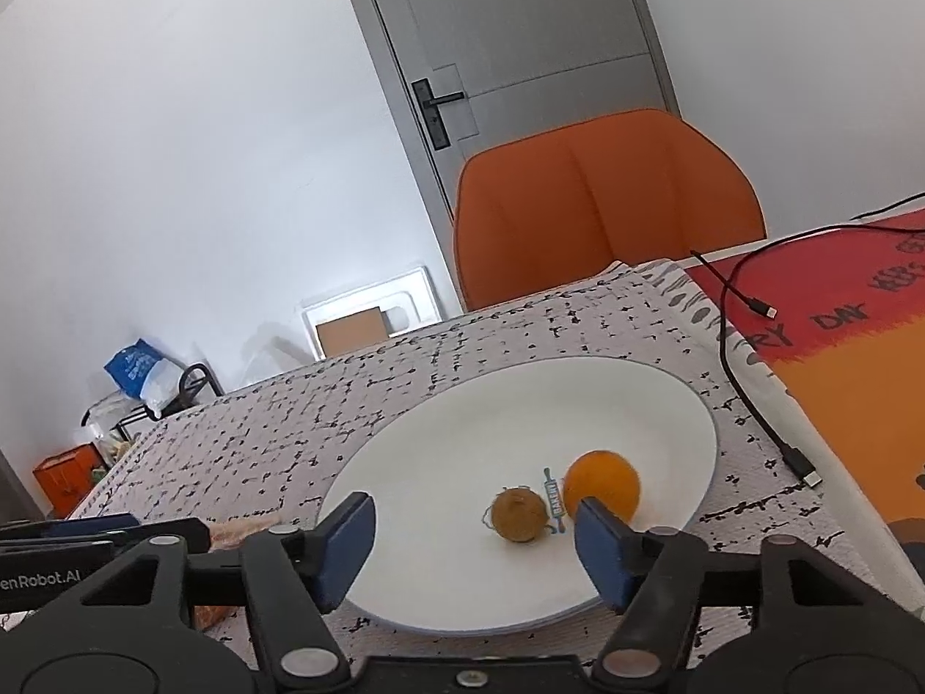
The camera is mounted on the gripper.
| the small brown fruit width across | 2.7 centimeters |
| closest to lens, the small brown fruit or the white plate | the small brown fruit |
